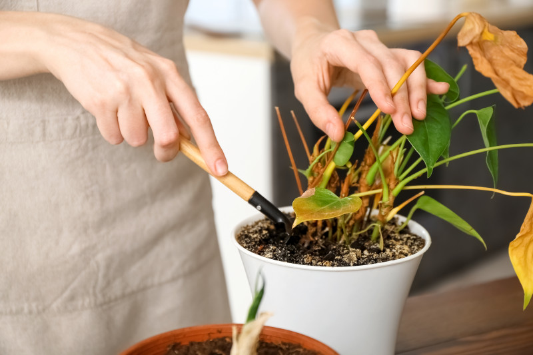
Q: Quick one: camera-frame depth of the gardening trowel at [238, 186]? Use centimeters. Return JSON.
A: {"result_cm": 75.0}
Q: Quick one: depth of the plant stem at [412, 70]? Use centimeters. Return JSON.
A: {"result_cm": 71.7}
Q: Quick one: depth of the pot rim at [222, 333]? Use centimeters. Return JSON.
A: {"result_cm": 65.9}
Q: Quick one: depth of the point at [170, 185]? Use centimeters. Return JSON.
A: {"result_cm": 103.1}
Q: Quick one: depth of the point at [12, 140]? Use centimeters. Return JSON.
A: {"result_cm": 91.6}
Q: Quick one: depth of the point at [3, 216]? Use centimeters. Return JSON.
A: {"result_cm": 93.4}
